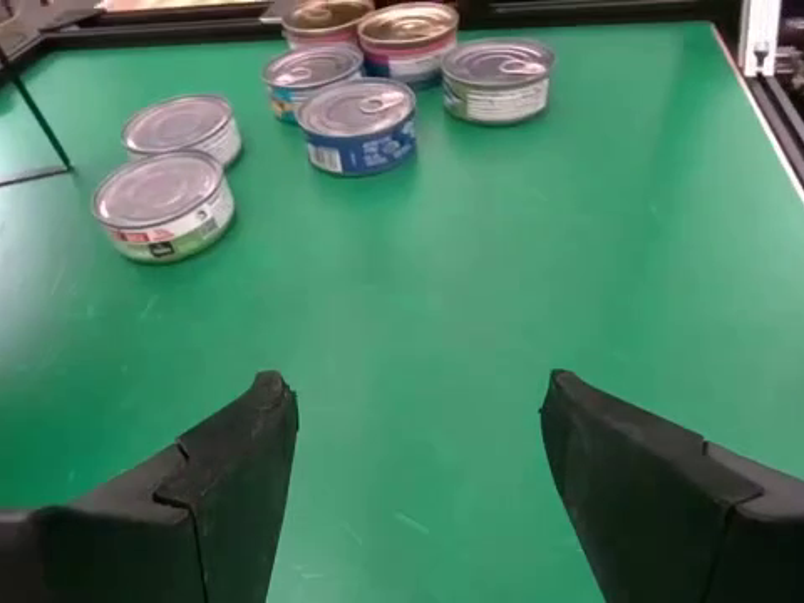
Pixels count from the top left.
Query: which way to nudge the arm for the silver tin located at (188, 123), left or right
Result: Left.
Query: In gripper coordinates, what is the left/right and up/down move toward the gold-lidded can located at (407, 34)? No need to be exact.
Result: Right 2 centimetres, up 12 centimetres.
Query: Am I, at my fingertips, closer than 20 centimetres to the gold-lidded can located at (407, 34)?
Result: Nope.
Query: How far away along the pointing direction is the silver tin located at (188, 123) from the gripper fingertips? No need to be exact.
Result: Approx. 33 centimetres.
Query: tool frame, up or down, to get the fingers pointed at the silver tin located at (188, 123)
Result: Up.
